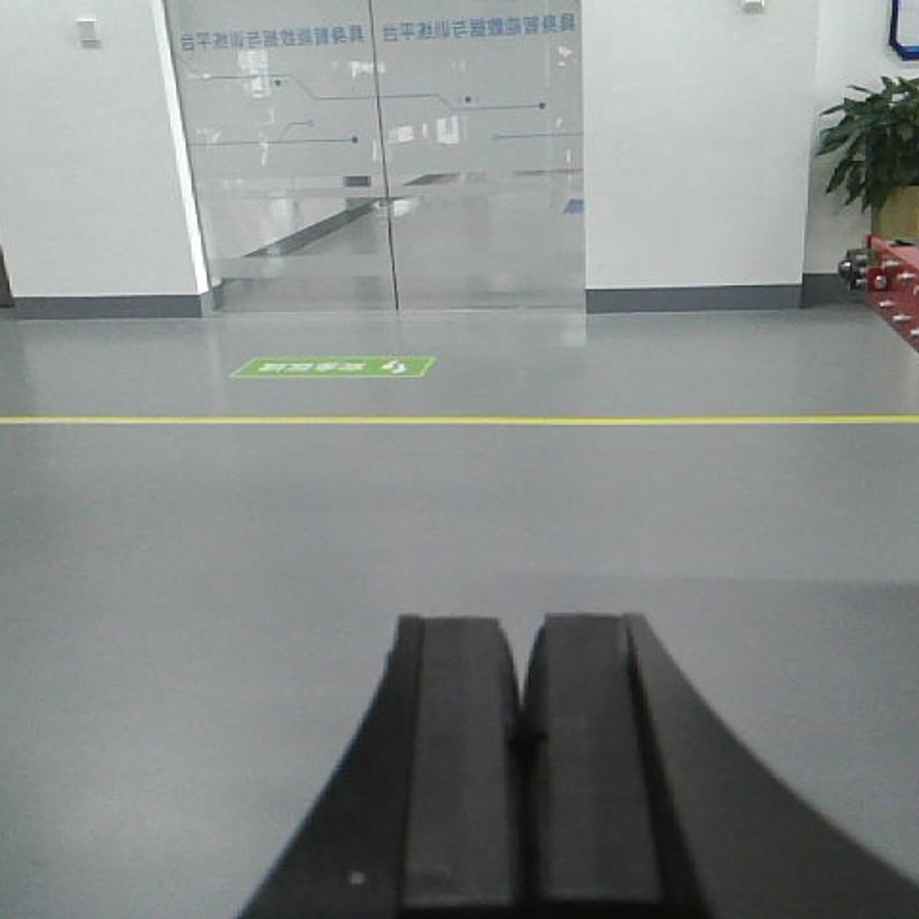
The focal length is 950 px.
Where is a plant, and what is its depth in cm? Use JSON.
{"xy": [904, 134], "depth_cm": 362.7}
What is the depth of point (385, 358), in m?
3.60
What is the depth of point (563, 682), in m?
0.11
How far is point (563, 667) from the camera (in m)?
0.11
